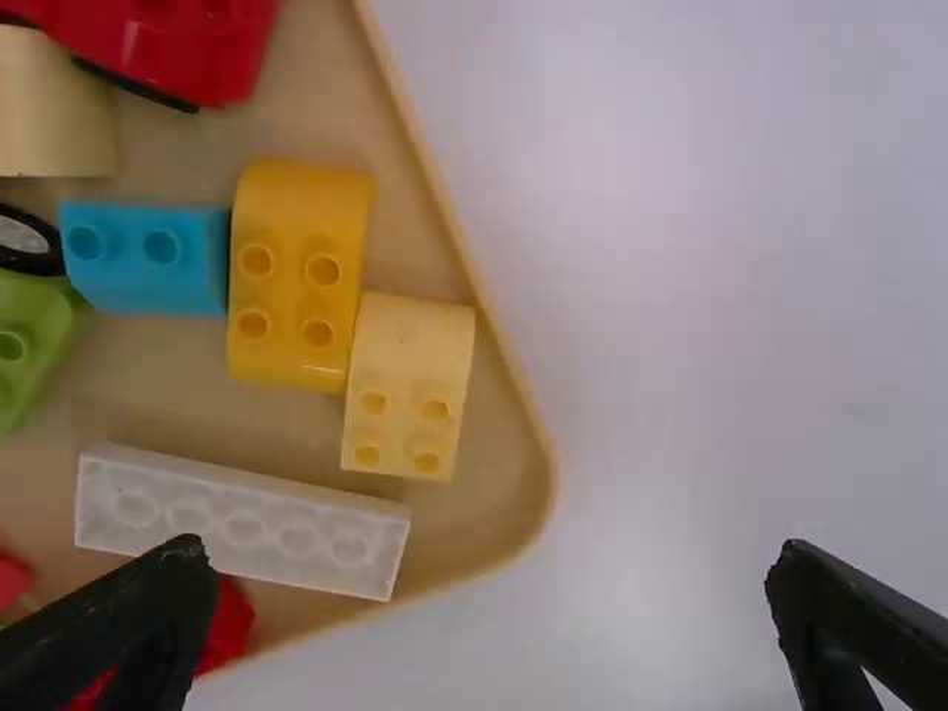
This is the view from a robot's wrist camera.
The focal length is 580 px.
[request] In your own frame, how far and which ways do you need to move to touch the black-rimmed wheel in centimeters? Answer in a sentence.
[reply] In the end effector's own frame, reaching the black-rimmed wheel takes a move of 11.7 cm to the left, 3.5 cm up and 7.4 cm forward.
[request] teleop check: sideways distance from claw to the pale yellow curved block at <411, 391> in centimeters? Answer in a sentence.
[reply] In the left-right direction, the pale yellow curved block at <411, 391> is displaced from the claw by 2.1 cm to the left.
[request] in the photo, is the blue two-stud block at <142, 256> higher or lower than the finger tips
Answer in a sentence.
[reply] The blue two-stud block at <142, 256> is higher in the photo.
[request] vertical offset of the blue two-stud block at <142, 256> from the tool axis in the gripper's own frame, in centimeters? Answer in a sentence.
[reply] The TCP, moving up or down in the gripper's frame to center on the blue two-stud block at <142, 256>, needs to go 3.6 cm up.
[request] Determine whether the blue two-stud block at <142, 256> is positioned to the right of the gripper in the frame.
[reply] no
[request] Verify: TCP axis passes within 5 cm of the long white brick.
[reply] no
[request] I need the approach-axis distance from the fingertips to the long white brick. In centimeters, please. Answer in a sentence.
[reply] The axial distance from the jaws to the long white brick is 6.5 cm.
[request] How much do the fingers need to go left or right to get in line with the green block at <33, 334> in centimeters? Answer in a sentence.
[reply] Measured left/right from the fingertips, the green block at <33, 334> sits 11.5 cm to the left.
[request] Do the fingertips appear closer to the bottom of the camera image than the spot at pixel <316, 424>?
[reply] Yes.
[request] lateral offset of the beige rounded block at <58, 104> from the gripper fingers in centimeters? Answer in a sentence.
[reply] I need to move sideways to line up with the beige rounded block at <58, 104>, and the move is 10.1 cm to the left.
